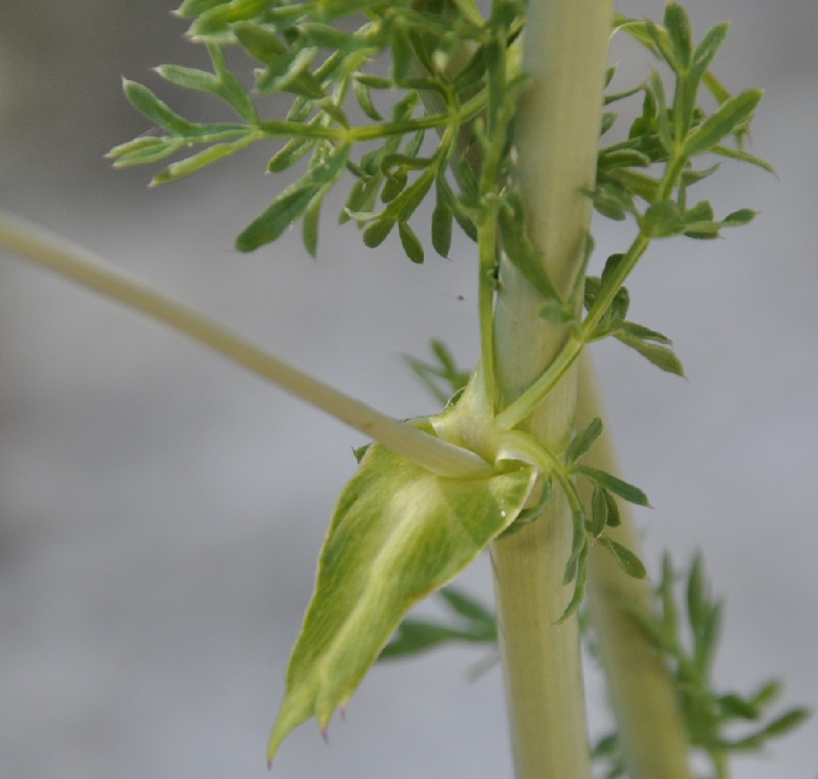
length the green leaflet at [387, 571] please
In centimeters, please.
3.7
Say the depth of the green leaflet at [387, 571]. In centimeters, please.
14.0
